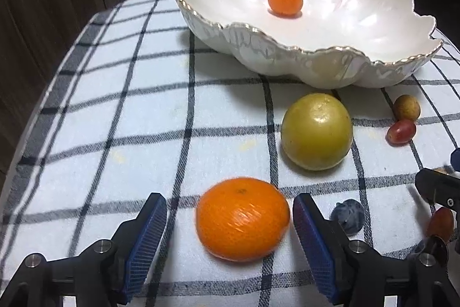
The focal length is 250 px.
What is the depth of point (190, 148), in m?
0.174
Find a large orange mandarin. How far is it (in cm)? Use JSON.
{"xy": [242, 215], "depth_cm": 10.3}
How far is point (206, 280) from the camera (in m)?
0.119
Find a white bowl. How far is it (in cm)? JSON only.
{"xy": [354, 33], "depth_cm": 26.9}
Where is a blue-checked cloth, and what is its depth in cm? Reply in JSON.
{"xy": [144, 110], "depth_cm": 19.7}
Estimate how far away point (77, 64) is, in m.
0.238
